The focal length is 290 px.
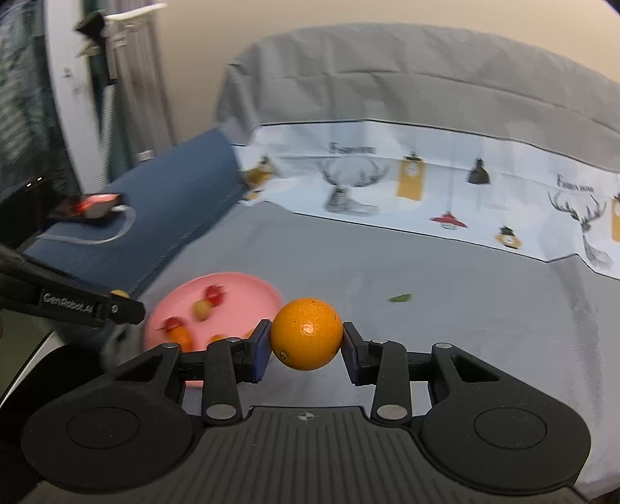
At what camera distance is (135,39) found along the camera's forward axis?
0.658 m

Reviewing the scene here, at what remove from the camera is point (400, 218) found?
1.902 feet

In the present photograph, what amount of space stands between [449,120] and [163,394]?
28.08 inches

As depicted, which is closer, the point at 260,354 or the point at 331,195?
the point at 260,354

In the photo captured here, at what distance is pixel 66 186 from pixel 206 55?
4.469ft

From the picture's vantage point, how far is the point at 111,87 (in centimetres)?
58.8

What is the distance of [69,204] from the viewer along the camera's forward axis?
373 millimetres

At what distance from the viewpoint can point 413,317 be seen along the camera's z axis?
382 millimetres

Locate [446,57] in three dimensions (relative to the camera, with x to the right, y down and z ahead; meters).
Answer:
(0.324, -0.476, 0.500)

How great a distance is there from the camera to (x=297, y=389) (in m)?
0.312

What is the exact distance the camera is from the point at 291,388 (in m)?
0.312

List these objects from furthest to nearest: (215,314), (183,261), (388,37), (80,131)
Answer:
(80,131), (388,37), (183,261), (215,314)

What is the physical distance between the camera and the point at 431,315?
0.381 m

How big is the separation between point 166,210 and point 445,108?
2.075ft

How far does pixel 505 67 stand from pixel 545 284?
1.676 ft

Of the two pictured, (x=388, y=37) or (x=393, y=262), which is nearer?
(x=393, y=262)

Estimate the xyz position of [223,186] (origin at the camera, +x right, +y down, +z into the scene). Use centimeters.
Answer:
(-19.2, -16.8, 62.9)

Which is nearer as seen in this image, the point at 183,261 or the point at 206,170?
the point at 183,261

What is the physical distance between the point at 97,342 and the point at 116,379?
1.197 feet

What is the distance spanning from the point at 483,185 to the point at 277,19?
2.487ft

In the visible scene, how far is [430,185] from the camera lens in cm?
62.4

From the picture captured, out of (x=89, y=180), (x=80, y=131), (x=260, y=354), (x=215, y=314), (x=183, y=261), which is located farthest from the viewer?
(x=89, y=180)

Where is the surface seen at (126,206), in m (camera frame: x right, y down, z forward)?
(-0.297, -0.089, 0.404)
